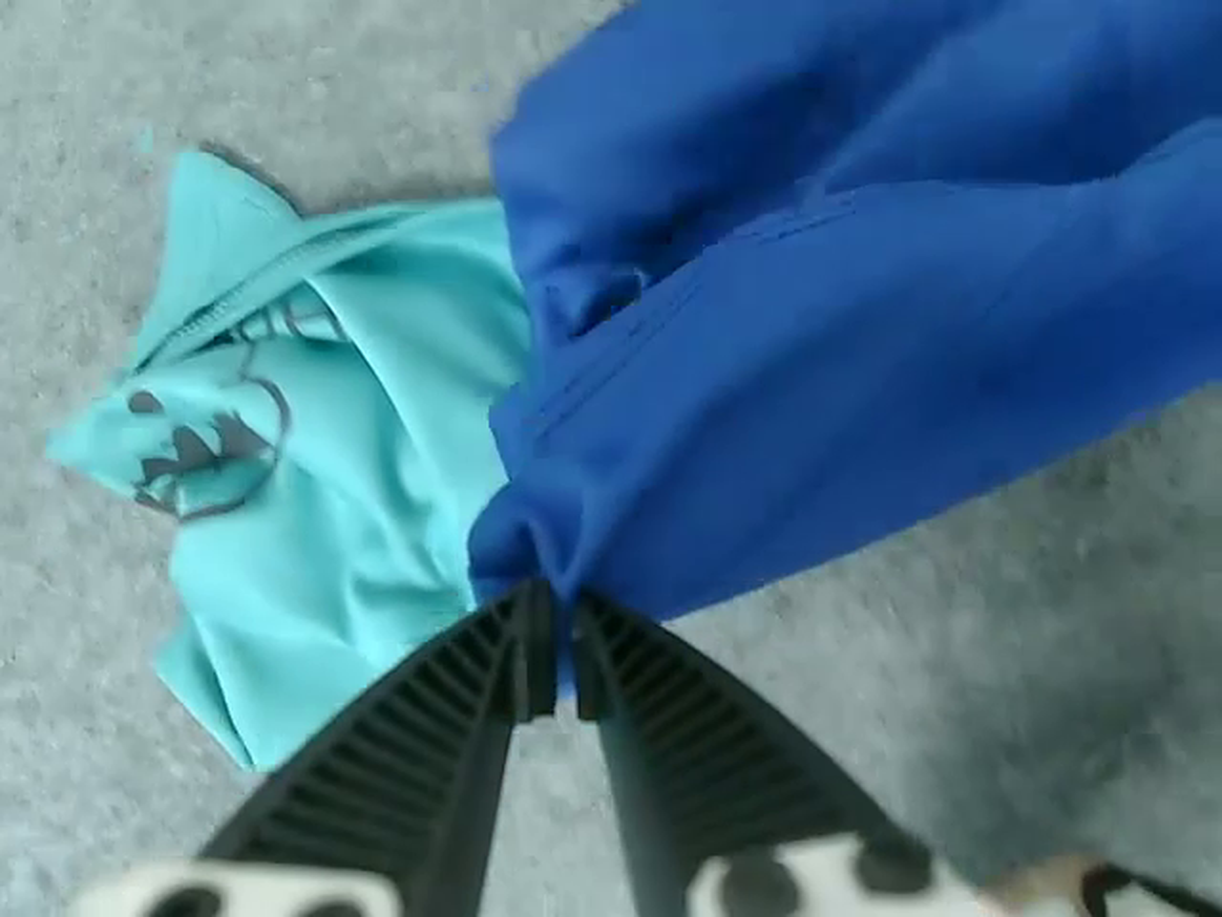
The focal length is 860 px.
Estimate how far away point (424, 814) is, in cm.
8.6
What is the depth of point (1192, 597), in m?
0.23
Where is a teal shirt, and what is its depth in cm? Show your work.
Position in the image: (312, 381)
Edge pixels: (225, 745), (321, 217)
Size in the image = √((321 − 225)² + (745 − 217)²) = 537 px
Actual size ≈ 16.6 cm
Depth = focal length × actual size / size in the image = 860 × 16.6 / 537 = 26.6 cm
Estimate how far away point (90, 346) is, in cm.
32.0
